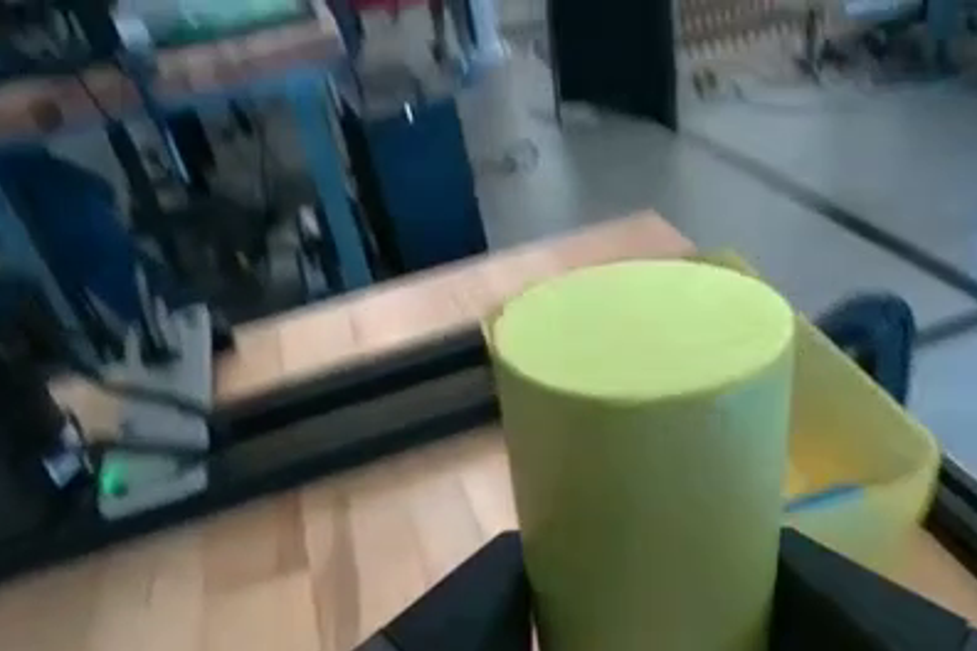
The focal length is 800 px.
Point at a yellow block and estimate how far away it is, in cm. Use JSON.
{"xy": [642, 346], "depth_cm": 7.6}
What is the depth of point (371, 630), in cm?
32.0
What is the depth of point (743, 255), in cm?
223.9
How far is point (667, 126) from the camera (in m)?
3.166
